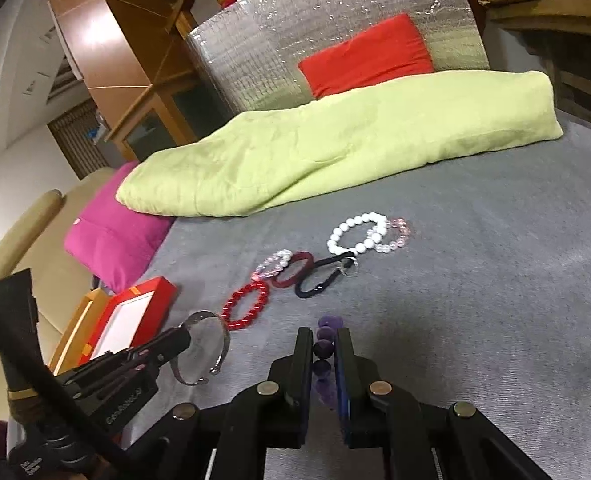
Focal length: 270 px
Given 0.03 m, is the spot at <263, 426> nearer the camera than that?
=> nope
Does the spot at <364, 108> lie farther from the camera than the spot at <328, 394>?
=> yep
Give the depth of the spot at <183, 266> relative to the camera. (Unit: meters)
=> By my estimate, the spot at <183, 266> is 0.466 m from the camera.
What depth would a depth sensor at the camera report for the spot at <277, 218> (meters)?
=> The spot at <277, 218> is at a depth of 0.417 m.
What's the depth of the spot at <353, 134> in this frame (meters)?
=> The camera depth at the spot at <353, 134> is 0.392 m.
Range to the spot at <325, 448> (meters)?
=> Measured from the camera, the spot at <325, 448> is 0.138 m away.
